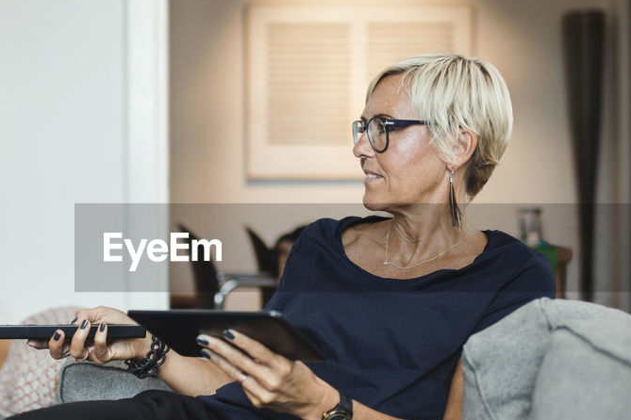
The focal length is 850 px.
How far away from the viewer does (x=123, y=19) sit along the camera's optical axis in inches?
99.5

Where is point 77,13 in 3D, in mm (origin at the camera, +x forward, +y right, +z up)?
(2523, -713, 589)

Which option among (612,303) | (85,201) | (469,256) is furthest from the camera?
(612,303)

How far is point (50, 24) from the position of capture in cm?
252

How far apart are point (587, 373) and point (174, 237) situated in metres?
3.20

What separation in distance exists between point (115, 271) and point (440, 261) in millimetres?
1321

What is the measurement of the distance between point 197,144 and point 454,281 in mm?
3544

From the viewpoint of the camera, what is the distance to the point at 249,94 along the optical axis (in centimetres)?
471

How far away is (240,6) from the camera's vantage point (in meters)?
4.76

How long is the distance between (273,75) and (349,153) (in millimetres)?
602

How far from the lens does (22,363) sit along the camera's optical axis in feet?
6.91

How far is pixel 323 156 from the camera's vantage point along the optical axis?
467 centimetres

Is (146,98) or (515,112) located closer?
(146,98)

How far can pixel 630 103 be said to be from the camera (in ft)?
14.9

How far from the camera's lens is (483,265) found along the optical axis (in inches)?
53.6

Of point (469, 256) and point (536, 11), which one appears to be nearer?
point (469, 256)

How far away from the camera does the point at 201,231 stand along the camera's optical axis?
4782 millimetres

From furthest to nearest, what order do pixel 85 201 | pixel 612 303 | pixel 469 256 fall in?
pixel 612 303 > pixel 85 201 > pixel 469 256

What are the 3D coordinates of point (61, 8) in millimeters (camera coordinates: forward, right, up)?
(2524, -762, 604)

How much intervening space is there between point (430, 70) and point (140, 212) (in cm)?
124

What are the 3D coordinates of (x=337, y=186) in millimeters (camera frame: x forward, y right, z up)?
(4726, 116, 127)

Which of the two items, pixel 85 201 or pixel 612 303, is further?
pixel 612 303

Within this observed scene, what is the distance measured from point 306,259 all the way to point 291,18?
134 inches
